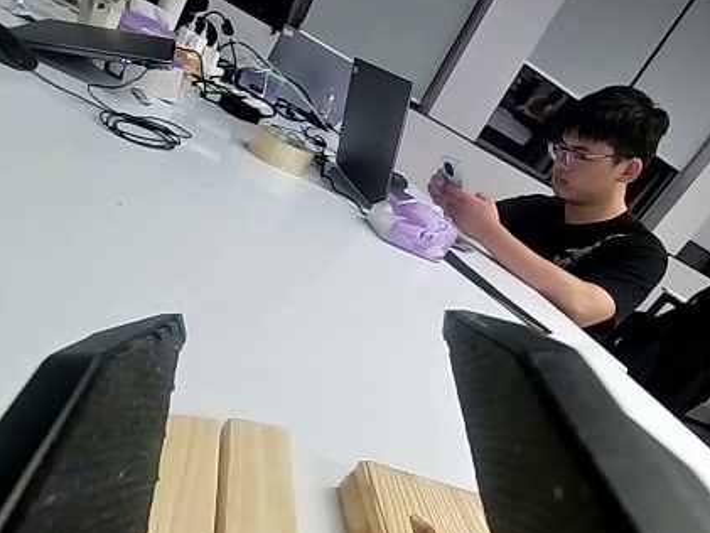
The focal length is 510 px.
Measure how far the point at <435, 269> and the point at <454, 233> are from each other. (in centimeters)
Taking depth into account, the point at <435, 269> and the point at <454, 233> are 7.0 cm apart.
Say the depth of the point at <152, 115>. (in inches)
In camera coordinates, the point at <152, 115> has a depth of 29.6 in.
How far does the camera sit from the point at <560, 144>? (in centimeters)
The depth of the point at <560, 144> is 123.9 cm.
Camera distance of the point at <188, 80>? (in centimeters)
The depth of the point at <188, 80> is 114.8 cm.
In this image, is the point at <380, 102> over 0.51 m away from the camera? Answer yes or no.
yes
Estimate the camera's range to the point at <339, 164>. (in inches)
The camera sees the point at <339, 164> at a depth of 47.1 in.
